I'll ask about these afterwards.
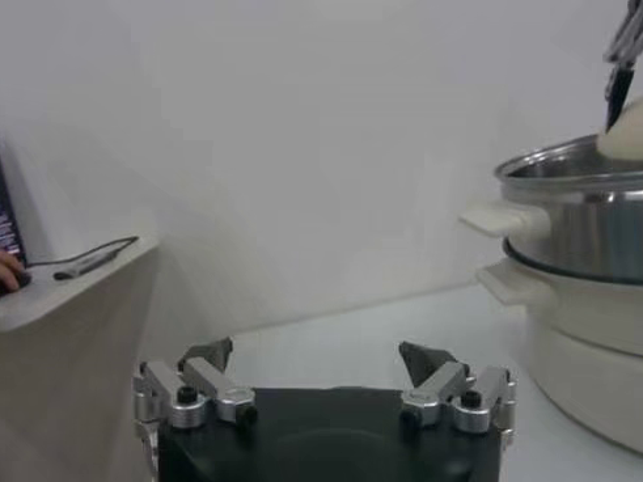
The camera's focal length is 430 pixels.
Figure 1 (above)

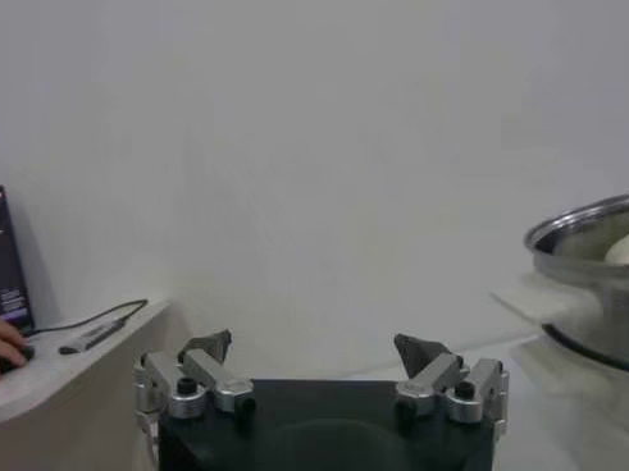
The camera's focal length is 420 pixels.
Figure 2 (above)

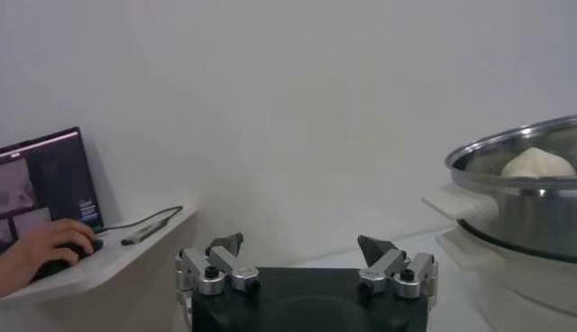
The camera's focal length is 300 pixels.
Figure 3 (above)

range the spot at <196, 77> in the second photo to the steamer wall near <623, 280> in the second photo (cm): 61
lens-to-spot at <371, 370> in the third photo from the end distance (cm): 55
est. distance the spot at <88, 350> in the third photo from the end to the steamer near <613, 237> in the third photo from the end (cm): 84
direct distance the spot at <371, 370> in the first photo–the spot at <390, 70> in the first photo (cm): 44
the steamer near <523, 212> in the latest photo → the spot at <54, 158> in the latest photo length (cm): 91
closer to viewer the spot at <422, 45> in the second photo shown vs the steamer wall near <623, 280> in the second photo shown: steamer wall near <623, 280> in the second photo shown
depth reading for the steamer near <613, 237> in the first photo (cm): 29
